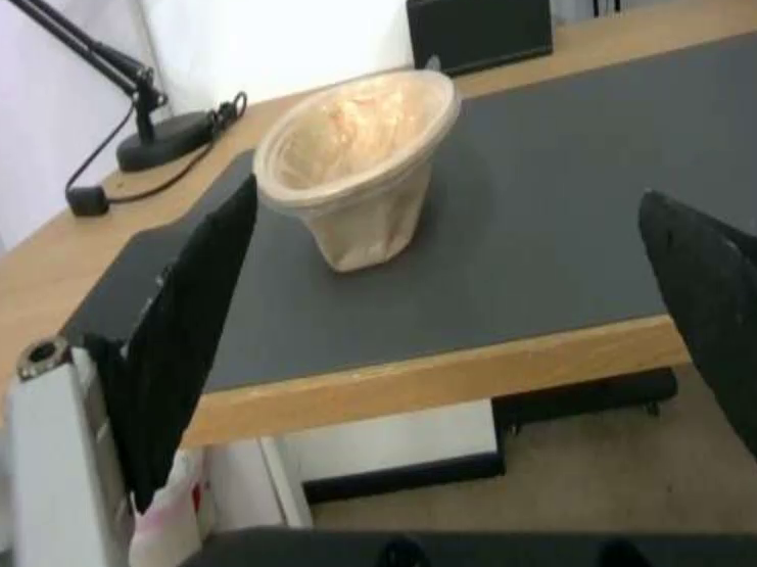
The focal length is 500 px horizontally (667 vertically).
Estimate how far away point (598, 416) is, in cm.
123.0
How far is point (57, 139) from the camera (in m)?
0.923
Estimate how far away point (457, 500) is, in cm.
114.8
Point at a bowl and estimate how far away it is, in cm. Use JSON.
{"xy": [369, 126], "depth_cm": 44.7}
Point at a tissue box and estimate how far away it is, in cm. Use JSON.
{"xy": [491, 20], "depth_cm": 68.3}
